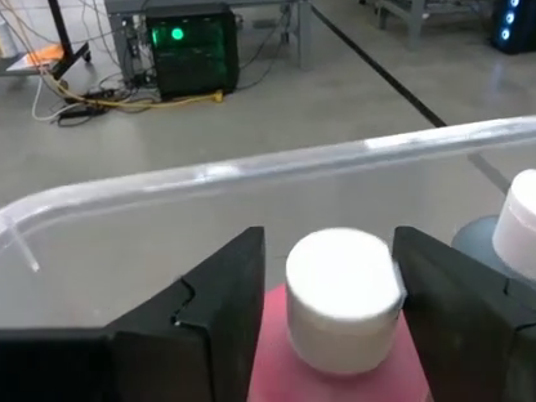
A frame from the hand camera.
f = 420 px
the white cap near <340, 293> fingertip range (m): 0.02
